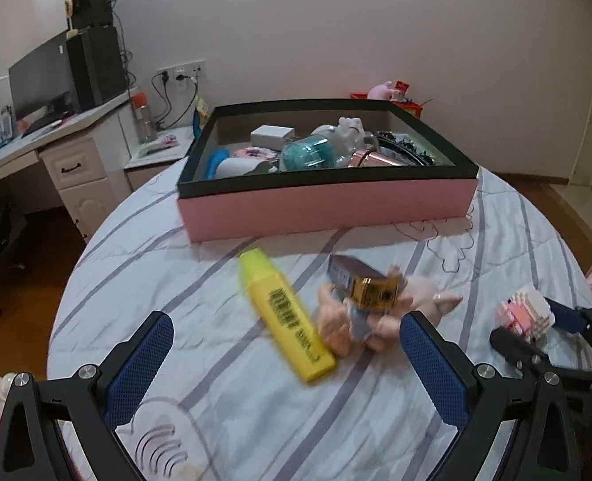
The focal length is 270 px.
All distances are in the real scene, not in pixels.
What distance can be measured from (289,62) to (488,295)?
1314 mm

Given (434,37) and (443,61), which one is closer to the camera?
(434,37)

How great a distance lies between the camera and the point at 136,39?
0.884m

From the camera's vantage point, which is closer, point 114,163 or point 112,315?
point 112,315

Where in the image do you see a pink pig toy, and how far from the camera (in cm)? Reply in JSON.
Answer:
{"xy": [380, 319], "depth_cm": 13.1}

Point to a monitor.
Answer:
(38,84)

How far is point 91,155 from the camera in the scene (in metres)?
0.766

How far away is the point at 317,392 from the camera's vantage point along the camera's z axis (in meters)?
0.134

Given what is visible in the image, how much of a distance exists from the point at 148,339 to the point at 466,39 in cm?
185.3

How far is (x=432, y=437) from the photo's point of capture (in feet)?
0.348

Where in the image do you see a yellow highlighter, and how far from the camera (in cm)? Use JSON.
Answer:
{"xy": [286, 319], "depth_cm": 15.7}

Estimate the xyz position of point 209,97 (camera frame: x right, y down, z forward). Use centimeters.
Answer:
(-42.5, -71.0, 117.6)

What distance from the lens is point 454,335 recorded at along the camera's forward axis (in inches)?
6.07

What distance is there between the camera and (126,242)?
222 mm

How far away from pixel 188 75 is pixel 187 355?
1.342 meters

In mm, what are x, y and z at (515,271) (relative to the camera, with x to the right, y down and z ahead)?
(199, 29, 186)

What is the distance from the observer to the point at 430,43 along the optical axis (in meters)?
1.064

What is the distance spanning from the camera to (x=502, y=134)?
1.470m

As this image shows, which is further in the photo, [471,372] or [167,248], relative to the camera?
[167,248]

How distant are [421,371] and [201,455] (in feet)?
0.375
